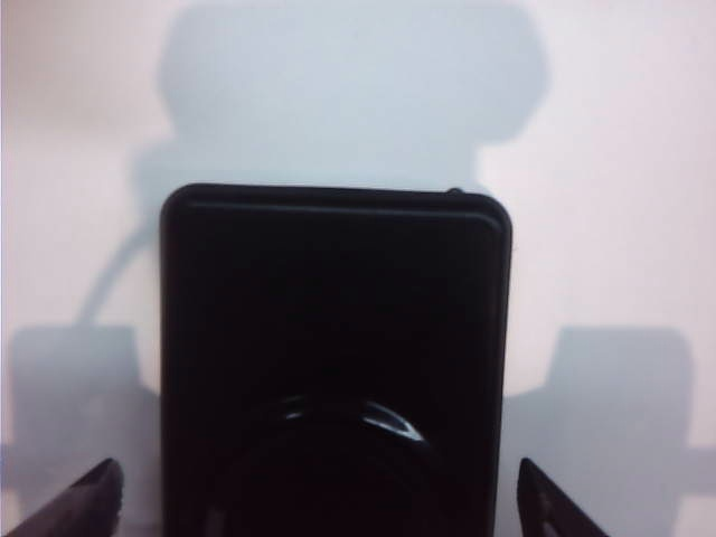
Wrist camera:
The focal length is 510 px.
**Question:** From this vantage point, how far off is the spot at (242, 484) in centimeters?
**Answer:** 10.4 cm

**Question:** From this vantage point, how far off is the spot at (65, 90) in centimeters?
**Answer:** 11.4 cm

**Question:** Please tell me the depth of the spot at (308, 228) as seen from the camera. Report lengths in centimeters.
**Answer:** 10.4 cm

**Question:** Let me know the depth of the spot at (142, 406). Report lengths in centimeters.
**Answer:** 12.3 cm

